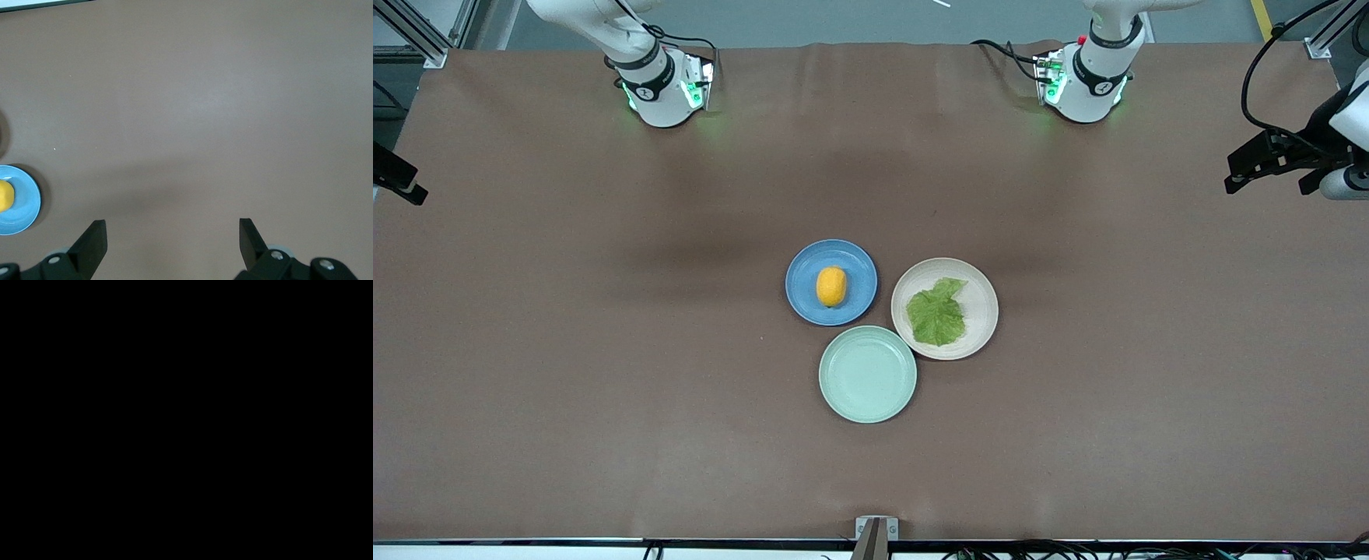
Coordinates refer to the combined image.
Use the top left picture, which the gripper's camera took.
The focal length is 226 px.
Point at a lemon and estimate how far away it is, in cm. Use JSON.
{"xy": [4, 195], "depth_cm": 59.2}
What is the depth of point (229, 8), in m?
0.622
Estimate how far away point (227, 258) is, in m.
0.671
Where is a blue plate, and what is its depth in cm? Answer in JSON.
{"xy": [24, 205], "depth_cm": 63.8}
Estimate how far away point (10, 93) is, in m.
0.627
